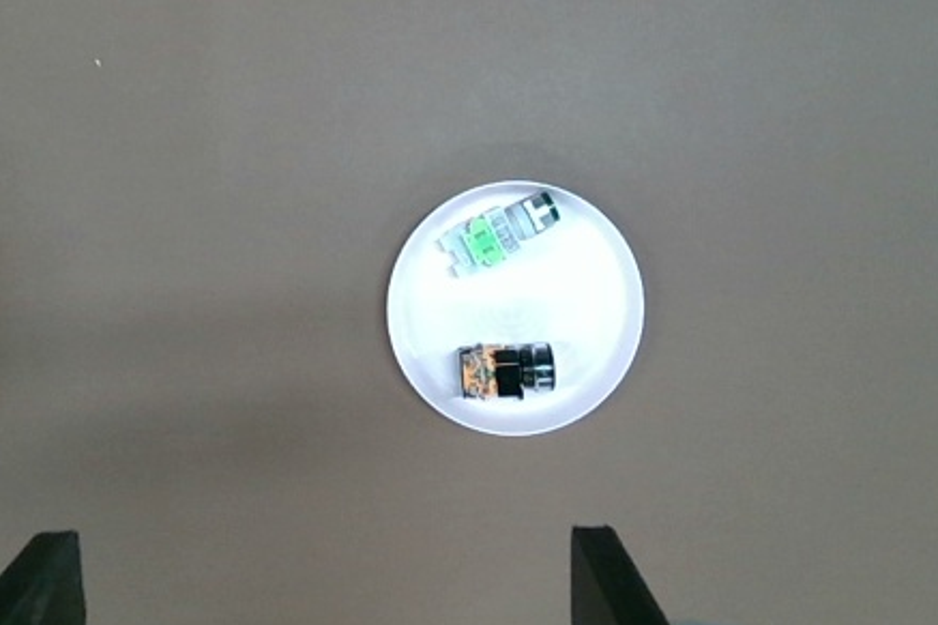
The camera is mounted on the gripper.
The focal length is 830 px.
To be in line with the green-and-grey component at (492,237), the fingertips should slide 9 cm to the right.
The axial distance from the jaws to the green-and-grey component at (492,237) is 42 cm.
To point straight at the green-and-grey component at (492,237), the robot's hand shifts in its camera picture up.
